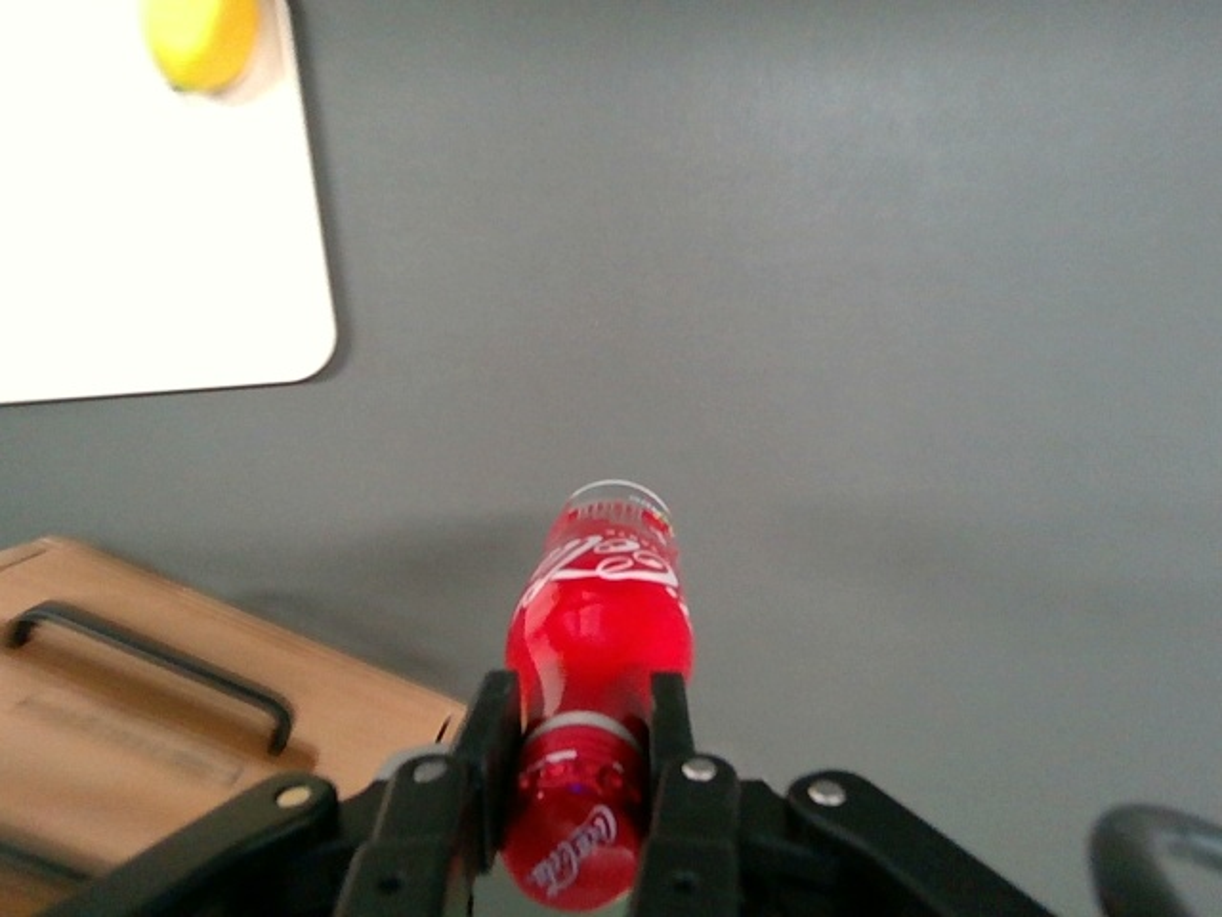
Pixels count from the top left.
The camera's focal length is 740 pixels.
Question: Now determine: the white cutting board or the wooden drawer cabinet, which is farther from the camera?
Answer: The white cutting board.

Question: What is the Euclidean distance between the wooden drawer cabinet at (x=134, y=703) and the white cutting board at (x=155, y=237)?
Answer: Approx. 30.0 cm.

